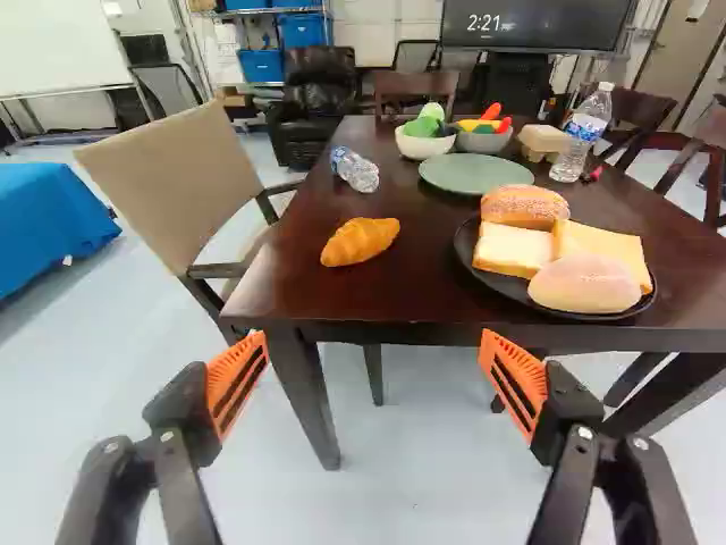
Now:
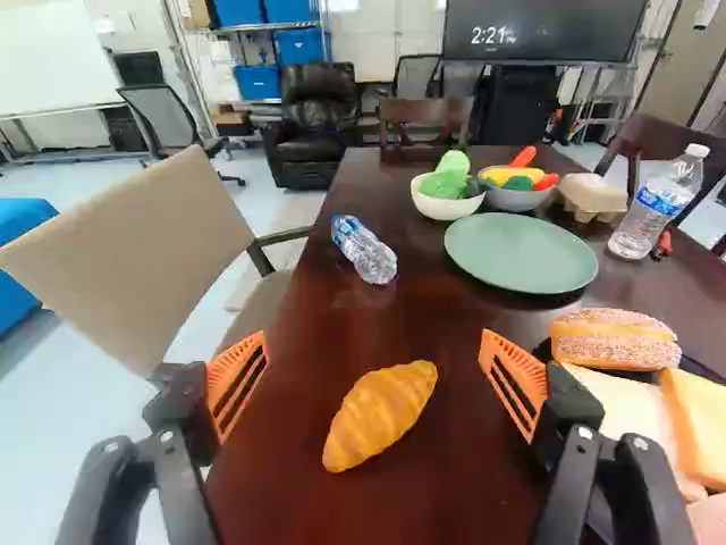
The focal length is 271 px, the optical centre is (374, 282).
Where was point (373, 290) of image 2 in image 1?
[361, 198]
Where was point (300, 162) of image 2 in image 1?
[301, 142]
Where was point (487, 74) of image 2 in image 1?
[483, 61]
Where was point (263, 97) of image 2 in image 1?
[266, 80]
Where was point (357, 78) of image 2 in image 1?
[358, 63]
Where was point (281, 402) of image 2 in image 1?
[293, 242]
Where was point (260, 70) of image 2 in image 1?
[263, 54]
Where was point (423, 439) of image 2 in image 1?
[387, 258]
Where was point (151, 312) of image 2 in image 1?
[187, 219]
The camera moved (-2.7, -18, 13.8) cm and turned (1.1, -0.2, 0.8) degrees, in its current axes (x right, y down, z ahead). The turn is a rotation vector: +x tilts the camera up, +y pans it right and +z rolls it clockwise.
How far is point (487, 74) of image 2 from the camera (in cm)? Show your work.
Same point in image 1: (483, 61)
Lens distortion: small
Corrected for the turn = (483, 61) rotated by (-1.1, 0.2, -0.8) degrees = (479, 68)
Shift in x = 479 − 487 = -8 px, too small to triangulate
Depth ≈ 278.5 cm
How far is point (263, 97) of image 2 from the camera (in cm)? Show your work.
Same point in image 1: (266, 80)
Lens distortion: small
Corrected for the turn = (266, 80) rotated by (-1.1, 0.2, -0.8) degrees = (266, 90)
Shift in y = 90 − 97 = -7 px, too small to triangulate
Depth ≈ 279.3 cm
